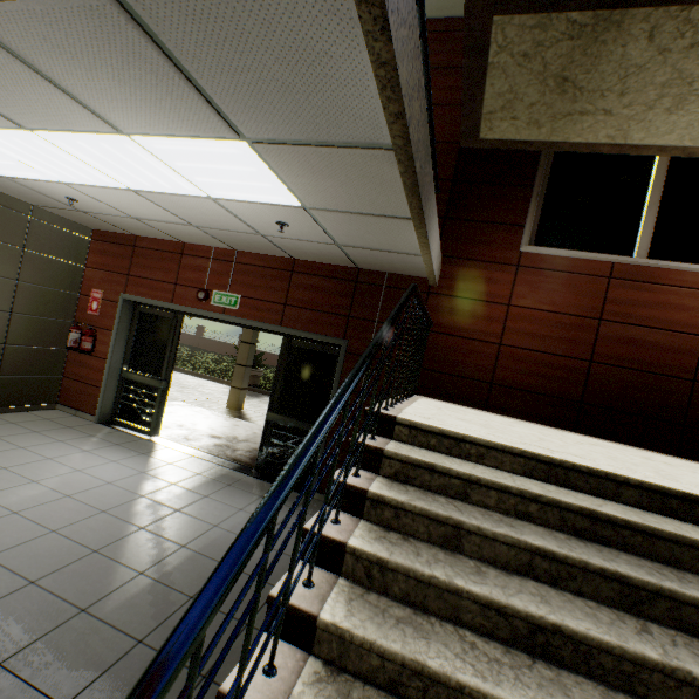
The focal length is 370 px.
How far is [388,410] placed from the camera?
278 cm

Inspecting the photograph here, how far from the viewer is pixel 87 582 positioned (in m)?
2.75

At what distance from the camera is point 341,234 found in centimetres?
391

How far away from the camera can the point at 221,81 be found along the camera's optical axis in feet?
6.09

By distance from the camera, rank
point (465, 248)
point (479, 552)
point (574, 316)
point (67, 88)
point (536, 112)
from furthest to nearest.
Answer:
point (465, 248)
point (574, 316)
point (536, 112)
point (67, 88)
point (479, 552)

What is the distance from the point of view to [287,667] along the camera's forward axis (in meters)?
1.42

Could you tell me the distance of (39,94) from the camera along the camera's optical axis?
92.1 inches

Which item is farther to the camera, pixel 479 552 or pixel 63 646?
pixel 63 646

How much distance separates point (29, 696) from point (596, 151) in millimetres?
6747

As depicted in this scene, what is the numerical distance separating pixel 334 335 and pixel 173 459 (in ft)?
9.93

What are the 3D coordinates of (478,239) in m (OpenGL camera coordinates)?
(1.65, 1.41, -4.88)

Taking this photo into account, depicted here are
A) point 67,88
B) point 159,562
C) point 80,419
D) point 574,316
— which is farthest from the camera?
point 80,419

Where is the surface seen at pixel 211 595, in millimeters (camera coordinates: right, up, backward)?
(-311, -552, -824)

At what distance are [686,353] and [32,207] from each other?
8963 mm

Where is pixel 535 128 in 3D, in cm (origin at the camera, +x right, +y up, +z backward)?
(211, 252, -437)

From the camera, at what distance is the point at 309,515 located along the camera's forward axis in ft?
15.3

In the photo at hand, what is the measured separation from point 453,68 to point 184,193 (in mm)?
4011

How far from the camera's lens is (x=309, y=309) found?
5432mm

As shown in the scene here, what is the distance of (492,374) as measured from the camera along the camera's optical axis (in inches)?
186

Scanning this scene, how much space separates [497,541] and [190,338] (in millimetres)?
35905

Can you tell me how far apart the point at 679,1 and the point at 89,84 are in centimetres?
401

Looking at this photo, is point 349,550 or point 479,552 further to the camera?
point 479,552

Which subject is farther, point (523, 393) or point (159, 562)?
point (523, 393)
